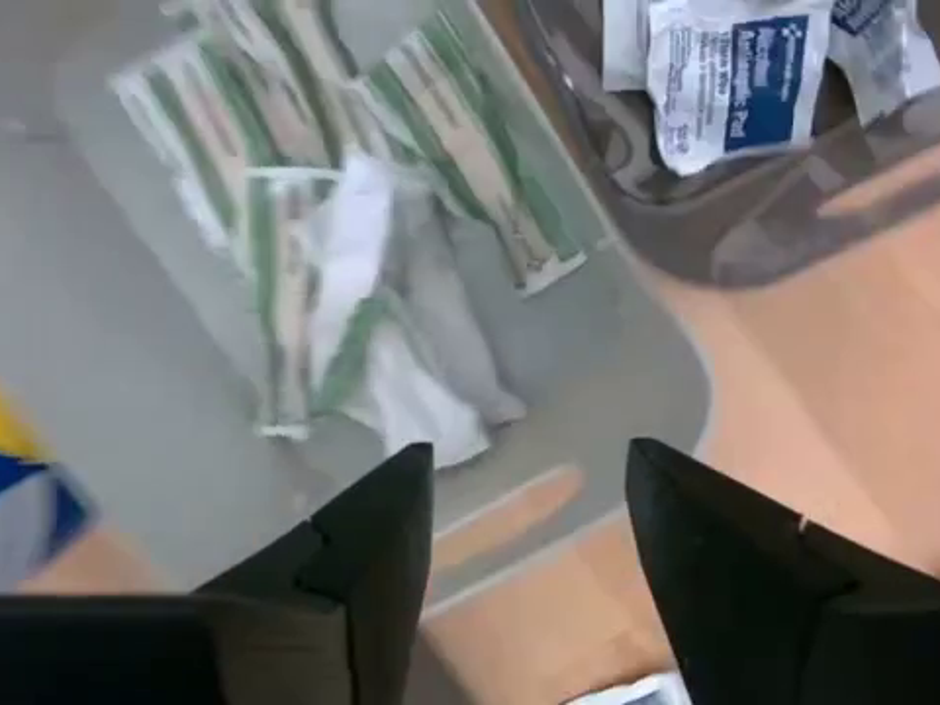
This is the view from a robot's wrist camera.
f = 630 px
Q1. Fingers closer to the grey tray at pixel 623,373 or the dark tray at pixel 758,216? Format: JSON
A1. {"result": "grey tray"}

